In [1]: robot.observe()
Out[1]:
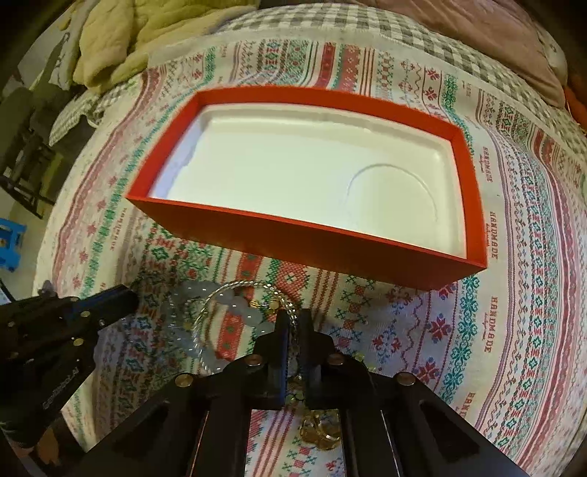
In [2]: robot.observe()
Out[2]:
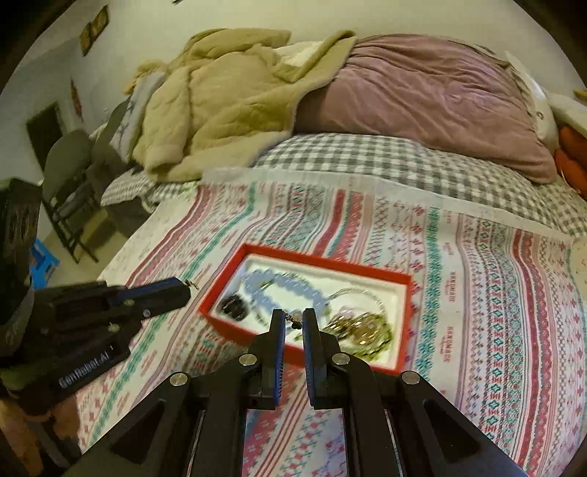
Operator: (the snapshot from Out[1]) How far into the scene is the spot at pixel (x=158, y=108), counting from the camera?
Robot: About 21.3 cm from the camera.
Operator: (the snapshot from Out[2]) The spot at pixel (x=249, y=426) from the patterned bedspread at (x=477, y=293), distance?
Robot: It's about 28.8 cm.
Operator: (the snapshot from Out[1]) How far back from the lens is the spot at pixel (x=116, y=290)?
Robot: Estimated at 11.8 cm.
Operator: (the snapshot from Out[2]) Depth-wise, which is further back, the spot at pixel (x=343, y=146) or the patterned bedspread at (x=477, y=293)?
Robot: The farther one is the spot at pixel (x=343, y=146).
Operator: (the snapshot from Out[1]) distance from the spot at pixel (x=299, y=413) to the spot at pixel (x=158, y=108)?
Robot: Roughly 36.1 cm.
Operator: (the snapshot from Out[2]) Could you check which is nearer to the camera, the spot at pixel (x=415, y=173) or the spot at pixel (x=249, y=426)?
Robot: The nearer one is the spot at pixel (x=249, y=426).
